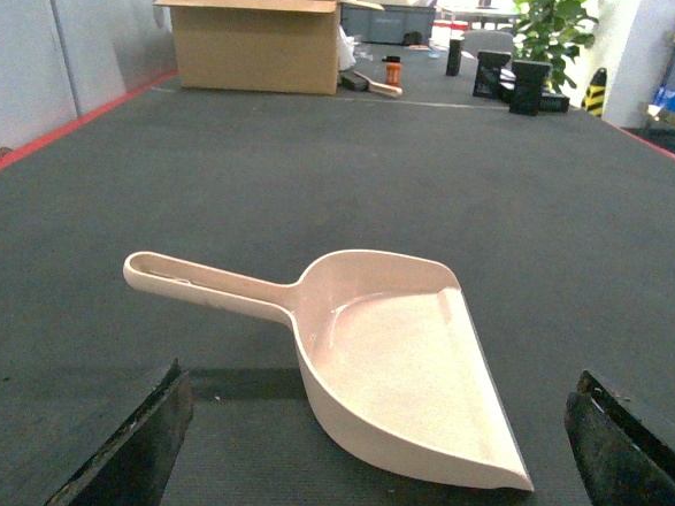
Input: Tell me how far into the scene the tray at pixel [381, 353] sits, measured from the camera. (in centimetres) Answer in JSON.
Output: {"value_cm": 40.4}
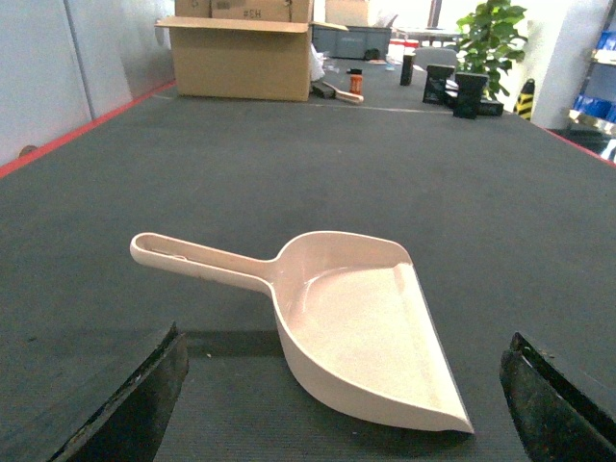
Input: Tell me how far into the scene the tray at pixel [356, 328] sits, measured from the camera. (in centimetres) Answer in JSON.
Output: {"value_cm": 39.2}
